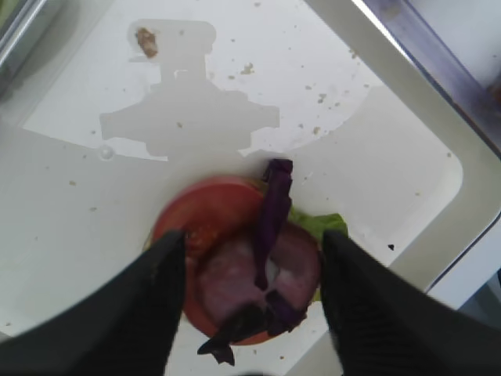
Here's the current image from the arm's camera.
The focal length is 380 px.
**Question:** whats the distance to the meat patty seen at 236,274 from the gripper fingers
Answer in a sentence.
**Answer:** I estimate 2.3 inches.

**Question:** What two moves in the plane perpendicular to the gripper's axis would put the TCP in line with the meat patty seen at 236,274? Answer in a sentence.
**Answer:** You'd move 0.3 inches left and 1.5 inches down.

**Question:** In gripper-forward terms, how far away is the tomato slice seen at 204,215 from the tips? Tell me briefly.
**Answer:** Around 2.0 inches to go.

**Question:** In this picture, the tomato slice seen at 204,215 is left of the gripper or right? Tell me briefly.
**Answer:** Left, no doubt.

